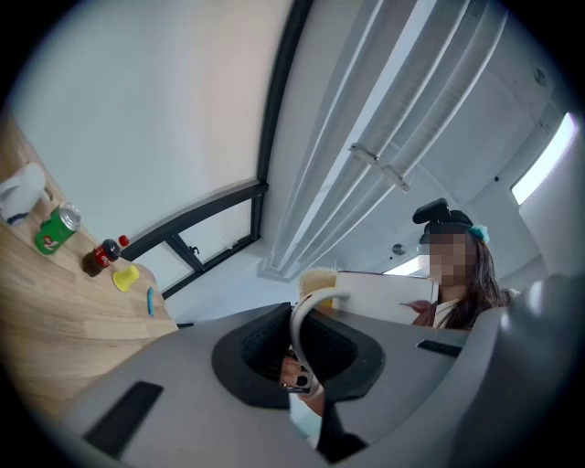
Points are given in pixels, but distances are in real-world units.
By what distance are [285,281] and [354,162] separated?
2348 millimetres

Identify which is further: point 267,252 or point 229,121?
point 267,252

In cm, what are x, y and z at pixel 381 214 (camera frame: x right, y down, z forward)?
(156.1, -38.8, 215.1)

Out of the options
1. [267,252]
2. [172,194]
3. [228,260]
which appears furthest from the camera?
[267,252]

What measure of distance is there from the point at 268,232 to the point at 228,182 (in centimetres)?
79.9

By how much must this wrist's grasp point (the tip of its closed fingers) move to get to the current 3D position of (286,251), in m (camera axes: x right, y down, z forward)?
(-0.084, 0.159, 1.789)

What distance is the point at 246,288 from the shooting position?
222.1 centimetres

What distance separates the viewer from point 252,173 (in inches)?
42.30

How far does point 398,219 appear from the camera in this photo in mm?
1970

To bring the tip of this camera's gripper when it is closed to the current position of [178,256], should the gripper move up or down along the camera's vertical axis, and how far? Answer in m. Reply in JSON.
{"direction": "down", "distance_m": 0.115}

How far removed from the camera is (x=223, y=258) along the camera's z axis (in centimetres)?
150.3

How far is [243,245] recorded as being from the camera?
66.40 inches

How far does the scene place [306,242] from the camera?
158.4 centimetres

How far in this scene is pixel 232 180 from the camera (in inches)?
38.56

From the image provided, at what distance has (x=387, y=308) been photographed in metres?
0.080

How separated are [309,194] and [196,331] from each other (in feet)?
3.969

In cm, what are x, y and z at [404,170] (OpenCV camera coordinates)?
(61.5, -36.3, 59.1)

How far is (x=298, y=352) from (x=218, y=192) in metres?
1.124

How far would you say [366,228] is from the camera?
8.242 ft

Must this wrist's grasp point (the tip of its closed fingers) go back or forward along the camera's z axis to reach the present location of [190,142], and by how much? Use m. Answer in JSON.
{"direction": "forward", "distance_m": 0.441}

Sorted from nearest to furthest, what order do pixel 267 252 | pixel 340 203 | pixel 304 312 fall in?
pixel 304 312, pixel 340 203, pixel 267 252

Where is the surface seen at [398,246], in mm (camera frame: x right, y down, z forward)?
(1940, 178, 2143)

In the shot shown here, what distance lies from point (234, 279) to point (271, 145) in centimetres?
139.5

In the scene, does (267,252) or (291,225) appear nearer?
(291,225)

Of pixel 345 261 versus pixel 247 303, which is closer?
pixel 247 303

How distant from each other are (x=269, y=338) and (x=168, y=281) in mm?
1580

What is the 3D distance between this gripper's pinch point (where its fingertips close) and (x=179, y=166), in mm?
925
